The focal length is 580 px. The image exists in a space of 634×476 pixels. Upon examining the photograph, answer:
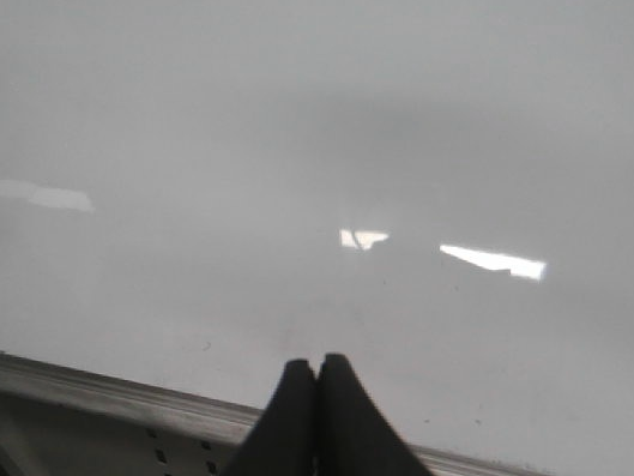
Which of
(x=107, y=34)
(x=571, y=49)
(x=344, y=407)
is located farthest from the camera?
(x=107, y=34)

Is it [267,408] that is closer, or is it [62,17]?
[267,408]

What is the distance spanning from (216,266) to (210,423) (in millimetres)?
73

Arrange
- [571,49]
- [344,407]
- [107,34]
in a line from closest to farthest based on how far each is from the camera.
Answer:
[344,407], [571,49], [107,34]

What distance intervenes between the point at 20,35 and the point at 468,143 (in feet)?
0.716

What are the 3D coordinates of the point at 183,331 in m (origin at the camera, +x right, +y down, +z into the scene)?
(-0.063, 0.045, 0.280)

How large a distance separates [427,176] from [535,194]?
46 millimetres

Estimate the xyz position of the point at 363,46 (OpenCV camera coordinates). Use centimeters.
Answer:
(2.1, -8.5, 26.1)

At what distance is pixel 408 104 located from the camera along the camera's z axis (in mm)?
259

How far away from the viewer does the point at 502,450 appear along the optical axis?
0.258m

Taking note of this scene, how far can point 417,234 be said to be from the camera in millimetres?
261

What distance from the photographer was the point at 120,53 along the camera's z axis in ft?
0.919

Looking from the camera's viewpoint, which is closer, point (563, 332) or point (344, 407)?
point (344, 407)

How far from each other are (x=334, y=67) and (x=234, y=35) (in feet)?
0.161

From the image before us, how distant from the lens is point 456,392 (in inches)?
10.27

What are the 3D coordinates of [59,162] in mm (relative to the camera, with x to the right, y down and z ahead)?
(-125, -37, 288)

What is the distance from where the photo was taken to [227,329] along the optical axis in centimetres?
27.7

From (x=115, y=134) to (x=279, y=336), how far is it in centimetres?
12.4

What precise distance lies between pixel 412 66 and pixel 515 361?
136 mm

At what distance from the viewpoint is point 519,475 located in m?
0.255

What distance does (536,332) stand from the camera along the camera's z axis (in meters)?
0.254

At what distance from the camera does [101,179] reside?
0.934 feet
